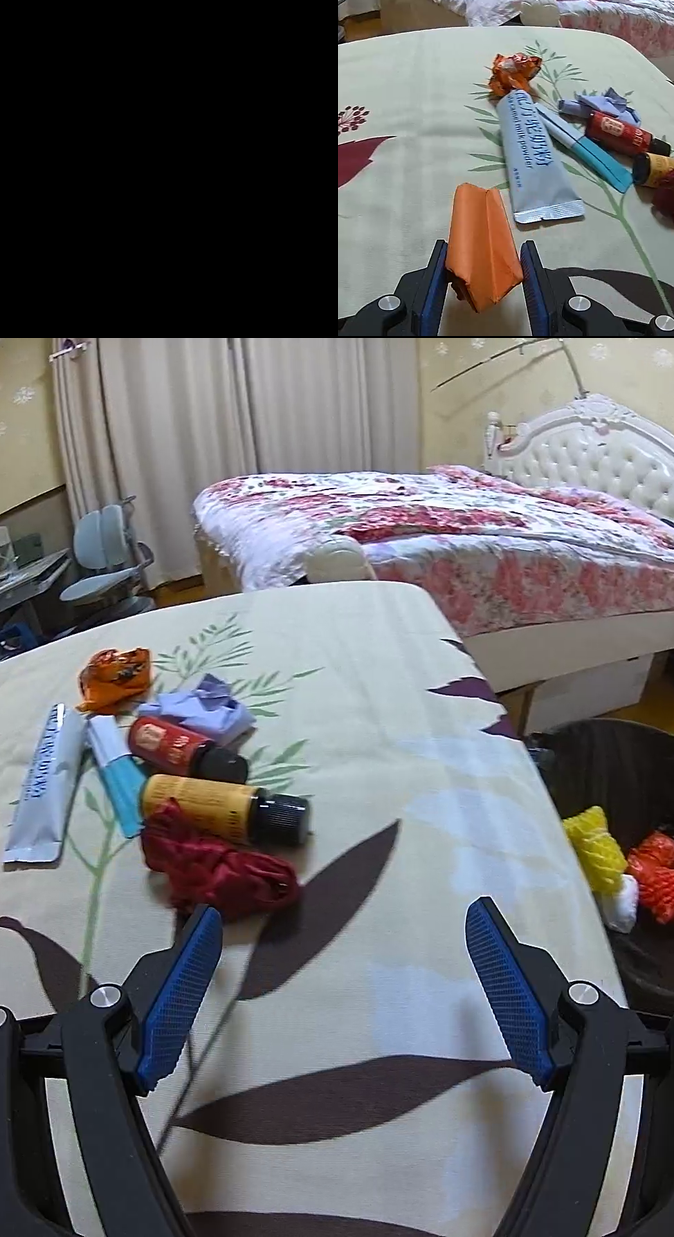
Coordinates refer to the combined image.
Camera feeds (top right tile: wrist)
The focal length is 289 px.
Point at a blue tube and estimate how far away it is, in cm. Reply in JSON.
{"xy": [595, 154], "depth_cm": 19.4}
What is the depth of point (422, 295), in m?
0.084
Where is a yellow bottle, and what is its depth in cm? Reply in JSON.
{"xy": [666, 168], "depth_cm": 16.9}
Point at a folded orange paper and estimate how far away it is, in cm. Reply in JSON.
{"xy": [476, 223], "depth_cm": 11.4}
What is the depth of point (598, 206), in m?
0.174
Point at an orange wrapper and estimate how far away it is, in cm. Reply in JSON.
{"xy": [513, 71], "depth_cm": 22.1}
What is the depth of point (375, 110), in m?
0.235
